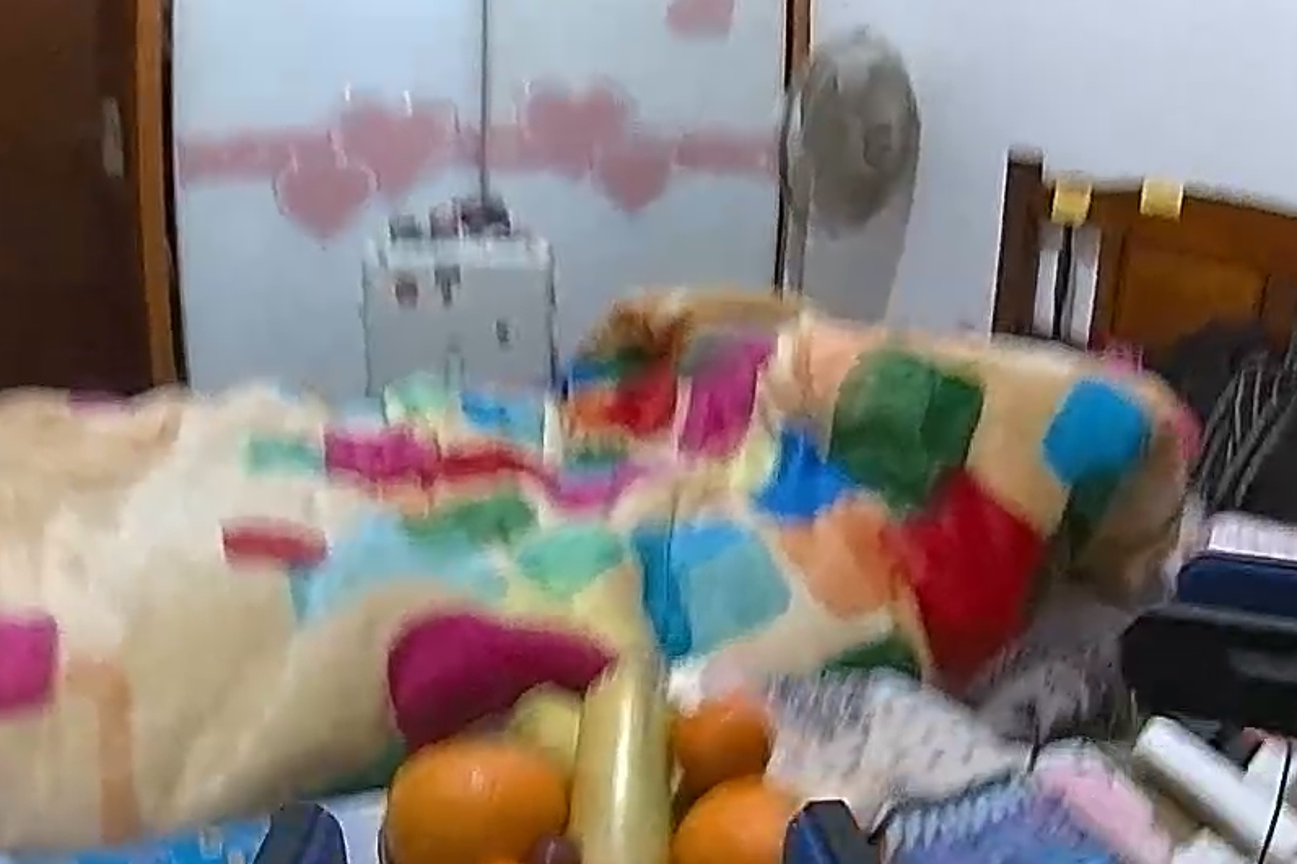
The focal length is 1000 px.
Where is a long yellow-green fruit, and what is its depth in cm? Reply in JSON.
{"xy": [624, 809], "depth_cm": 32.8}
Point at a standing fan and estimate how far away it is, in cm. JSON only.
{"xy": [851, 134], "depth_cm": 176.7}
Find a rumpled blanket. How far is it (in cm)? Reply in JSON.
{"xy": [176, 597], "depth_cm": 63.5}
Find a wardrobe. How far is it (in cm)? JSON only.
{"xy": [485, 12], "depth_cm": 194.1}
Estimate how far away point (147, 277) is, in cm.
188.4
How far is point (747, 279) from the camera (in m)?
2.361
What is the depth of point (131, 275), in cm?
240.0
